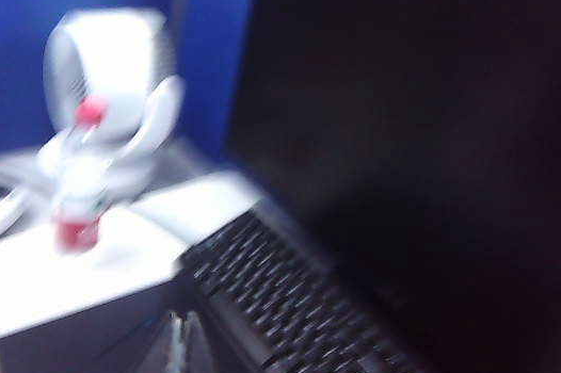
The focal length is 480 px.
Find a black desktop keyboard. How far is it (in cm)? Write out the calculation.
Pixel: (299, 324)
Opposite edges: (259, 367), (344, 287)
Span in pixels = sqrt((344 - 259)**2 + (367 - 287)**2) = 117 px
True span ~ 14.6 cm
Distance = focal length * true span / span in pixels = 480 * 14.6 / 117 = 59.9 cm
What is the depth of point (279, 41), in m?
0.571
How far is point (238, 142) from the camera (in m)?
0.681
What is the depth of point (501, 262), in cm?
41.8
